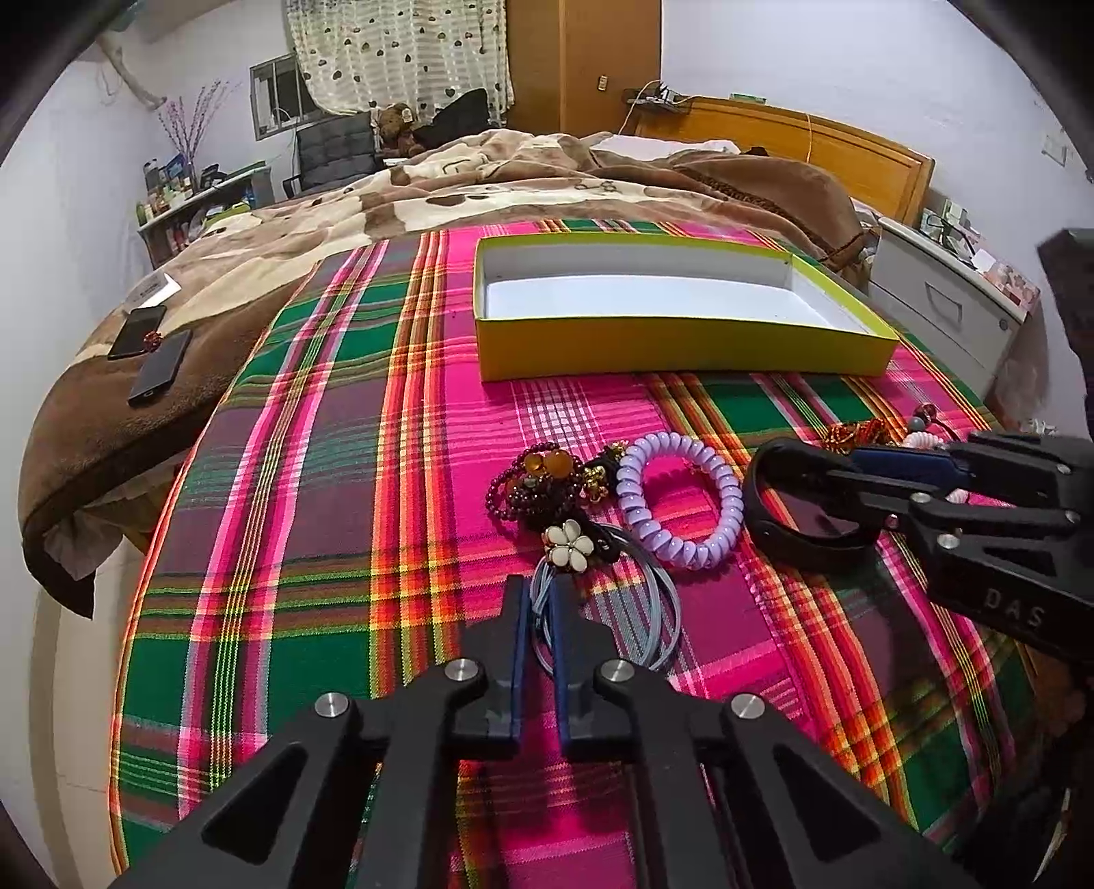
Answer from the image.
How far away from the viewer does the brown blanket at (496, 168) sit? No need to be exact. 89 cm
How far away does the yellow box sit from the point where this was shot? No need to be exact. 26 cm
